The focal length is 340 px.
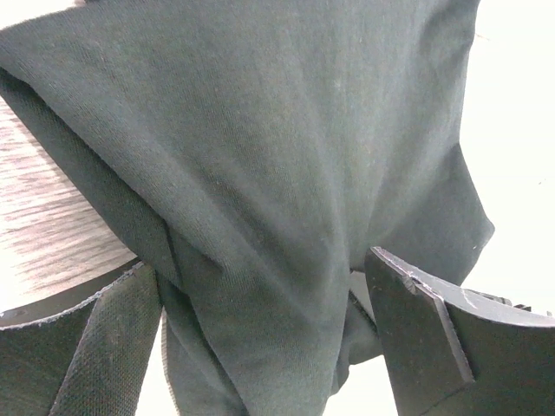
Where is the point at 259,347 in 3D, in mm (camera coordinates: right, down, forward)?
(-8, 57, 139)

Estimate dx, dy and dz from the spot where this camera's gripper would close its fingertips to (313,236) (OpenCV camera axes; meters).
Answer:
(0.019, -0.007, 0.000)

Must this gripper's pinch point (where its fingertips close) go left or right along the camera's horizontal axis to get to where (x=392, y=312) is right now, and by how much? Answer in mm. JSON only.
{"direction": "right", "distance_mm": 42}

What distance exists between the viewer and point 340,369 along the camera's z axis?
20.7 centimetres

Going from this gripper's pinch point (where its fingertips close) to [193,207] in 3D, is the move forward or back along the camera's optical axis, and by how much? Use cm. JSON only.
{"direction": "back", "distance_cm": 3.6}

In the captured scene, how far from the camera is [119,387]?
9.4cm

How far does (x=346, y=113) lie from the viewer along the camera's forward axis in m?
0.168

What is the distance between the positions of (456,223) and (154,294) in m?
0.210

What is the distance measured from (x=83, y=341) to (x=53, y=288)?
0.208 feet

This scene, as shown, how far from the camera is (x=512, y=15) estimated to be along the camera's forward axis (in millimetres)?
317

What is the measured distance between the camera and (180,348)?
0.149 m

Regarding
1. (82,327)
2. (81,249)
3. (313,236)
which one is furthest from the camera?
(313,236)

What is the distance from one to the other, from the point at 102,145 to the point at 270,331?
0.306ft

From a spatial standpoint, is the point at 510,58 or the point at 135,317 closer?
the point at 135,317

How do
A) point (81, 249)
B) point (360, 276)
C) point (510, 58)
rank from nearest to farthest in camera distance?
point (81, 249) → point (360, 276) → point (510, 58)

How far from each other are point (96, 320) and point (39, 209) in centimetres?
6.0

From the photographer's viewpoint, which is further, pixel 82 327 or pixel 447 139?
pixel 447 139

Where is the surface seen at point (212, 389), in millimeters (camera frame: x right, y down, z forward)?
(-30, 82, 155)

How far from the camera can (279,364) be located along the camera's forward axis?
144 millimetres

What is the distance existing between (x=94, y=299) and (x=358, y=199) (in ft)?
0.456

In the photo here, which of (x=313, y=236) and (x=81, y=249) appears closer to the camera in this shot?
(x=81, y=249)

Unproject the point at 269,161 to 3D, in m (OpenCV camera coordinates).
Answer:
(-0.004, -0.019, 0.133)

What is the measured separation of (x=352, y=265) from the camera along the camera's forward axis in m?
0.201

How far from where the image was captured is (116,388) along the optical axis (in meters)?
0.092

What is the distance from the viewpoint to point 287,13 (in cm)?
13.4

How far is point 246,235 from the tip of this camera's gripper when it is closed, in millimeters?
23

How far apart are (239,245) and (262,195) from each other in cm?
2.2
